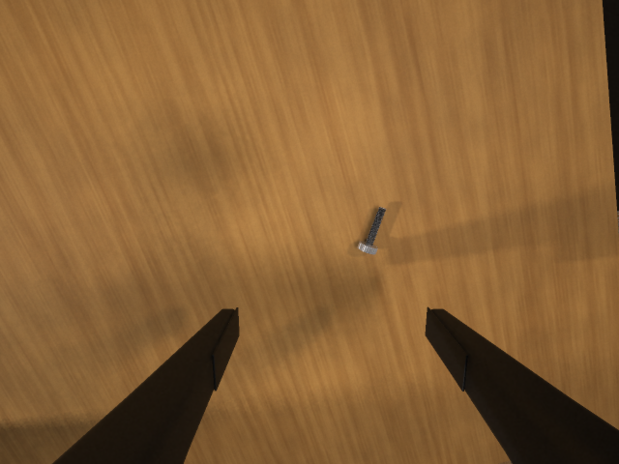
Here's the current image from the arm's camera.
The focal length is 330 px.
* **tool-frame up/down offset to the bolt:** up: 1.2 inches
* **tool-frame up/down offset to pixel column 268, row 80:** up: 4.6 inches
* **tool-frame up/down offset to pixel column 8, row 265:** up: 0.4 inches
* **L/R of the bolt w.r.t. gripper:** right
